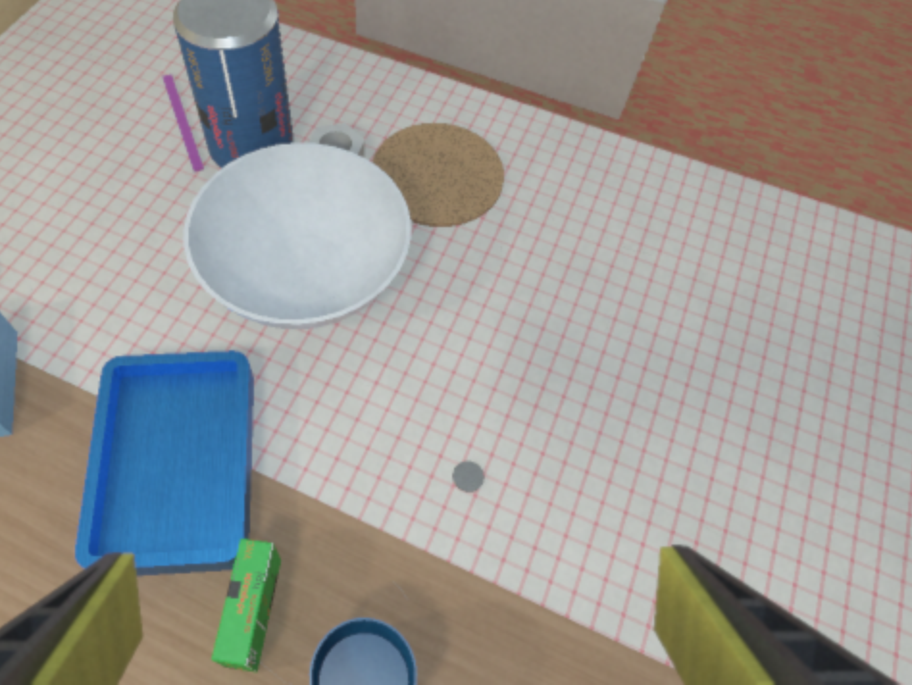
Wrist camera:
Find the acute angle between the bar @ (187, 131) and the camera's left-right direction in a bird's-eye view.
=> Approx. 66°.
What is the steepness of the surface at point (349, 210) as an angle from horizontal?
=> Approx. 47°.
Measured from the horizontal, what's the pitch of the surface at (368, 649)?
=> Approx. 0°.
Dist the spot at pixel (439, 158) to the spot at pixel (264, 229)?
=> Approx. 15 centimetres.
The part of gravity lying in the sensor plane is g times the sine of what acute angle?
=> Approx. 30°.
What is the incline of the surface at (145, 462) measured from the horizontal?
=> Approx. 0°.
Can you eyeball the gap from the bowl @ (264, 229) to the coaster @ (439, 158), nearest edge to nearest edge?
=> Approx. 3 centimetres.
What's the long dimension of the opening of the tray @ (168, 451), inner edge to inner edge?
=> Approx. 11 centimetres.
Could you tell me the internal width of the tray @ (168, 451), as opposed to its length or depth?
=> Approx. 8 centimetres.
